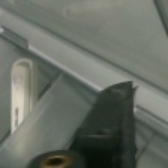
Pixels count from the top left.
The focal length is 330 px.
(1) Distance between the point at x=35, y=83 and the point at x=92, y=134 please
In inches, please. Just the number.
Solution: 5.7
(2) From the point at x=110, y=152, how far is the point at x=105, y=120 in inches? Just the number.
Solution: 0.4
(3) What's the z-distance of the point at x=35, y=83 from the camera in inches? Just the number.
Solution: 8.7
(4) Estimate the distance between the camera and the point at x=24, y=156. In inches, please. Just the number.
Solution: 7.9
